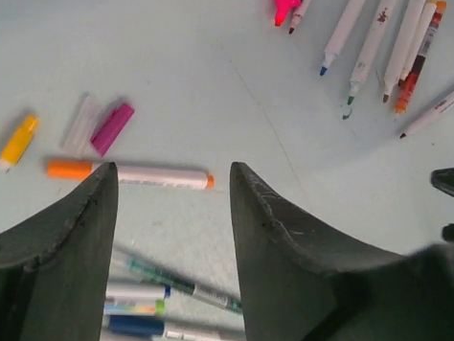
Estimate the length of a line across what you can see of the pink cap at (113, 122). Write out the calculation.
Actual span ~ 4.0 cm
Endpoints: (95, 149), (127, 104)
Span in the image = sqrt((127 - 95)**2 + (149 - 104)**2) = 55 px
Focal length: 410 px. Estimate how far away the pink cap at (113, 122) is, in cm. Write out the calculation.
Distance from the camera = focal length * actual span / span in the image = 410 * 4.0 / 55 = 29.8 cm
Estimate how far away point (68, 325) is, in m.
0.080
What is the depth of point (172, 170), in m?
0.316
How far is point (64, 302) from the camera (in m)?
0.078
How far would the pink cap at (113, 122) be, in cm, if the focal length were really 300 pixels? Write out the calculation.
Distance from the camera = focal length * actual span / span in the image = 300 * 4.0 / 55 = 21.8 cm
